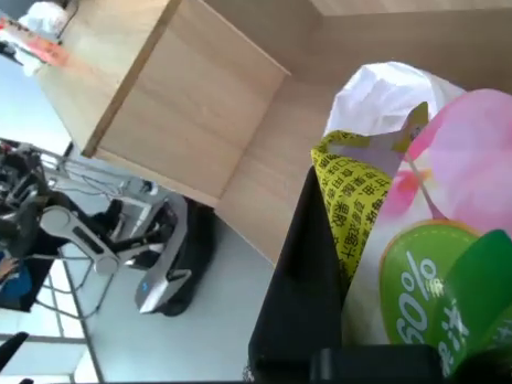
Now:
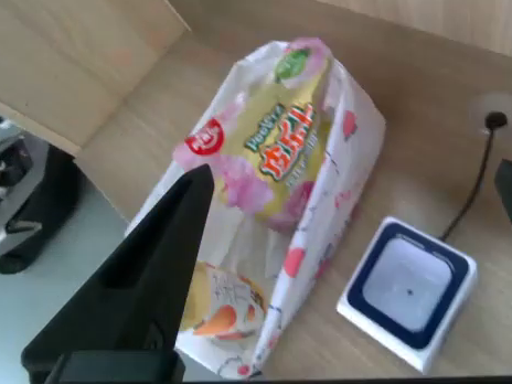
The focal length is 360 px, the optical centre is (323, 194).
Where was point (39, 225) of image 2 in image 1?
[189, 272]
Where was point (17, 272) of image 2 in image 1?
[179, 313]
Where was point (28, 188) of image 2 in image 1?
[177, 241]
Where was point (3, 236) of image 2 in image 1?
[166, 284]
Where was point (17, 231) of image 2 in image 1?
[174, 278]
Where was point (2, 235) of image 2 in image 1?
[165, 283]
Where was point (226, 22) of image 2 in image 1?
[320, 58]
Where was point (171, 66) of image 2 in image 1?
[279, 111]
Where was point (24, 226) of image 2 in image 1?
[179, 274]
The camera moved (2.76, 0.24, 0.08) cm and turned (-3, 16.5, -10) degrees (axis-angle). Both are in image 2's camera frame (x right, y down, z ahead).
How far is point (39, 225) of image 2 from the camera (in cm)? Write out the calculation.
Same point in image 1: (189, 272)
Lens distortion: small
Corrected for the turn = (189, 272) rotated by (3, -16.5, 10) degrees = (42, 226)
Parallax in x = 42 − 39 = 3 px, too small to triangulate
Depth ≈ 152.2 cm
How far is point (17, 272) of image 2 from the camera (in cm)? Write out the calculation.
Same point in image 1: (179, 313)
Lens distortion: too large to triangulate
Depth ≈ 156.0 cm
